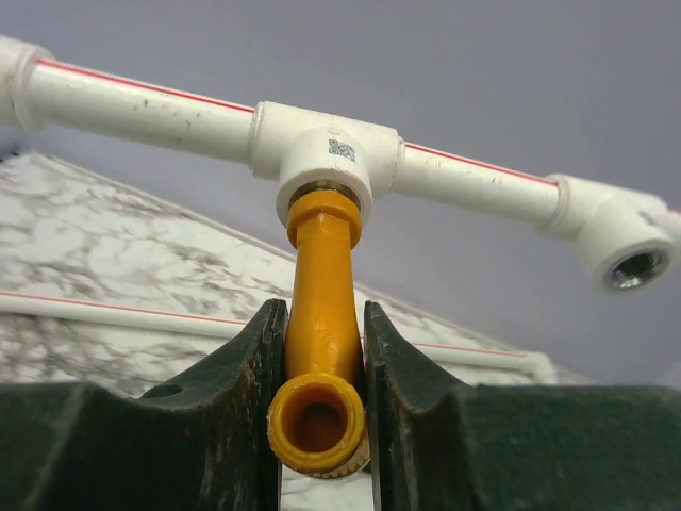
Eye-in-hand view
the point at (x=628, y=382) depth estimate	66.2 cm.
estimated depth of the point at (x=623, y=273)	20.5 cm.
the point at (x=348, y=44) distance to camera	50.7 cm.
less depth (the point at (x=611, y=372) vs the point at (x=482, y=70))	The point at (x=482, y=70).
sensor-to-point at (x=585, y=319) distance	62.1 cm.
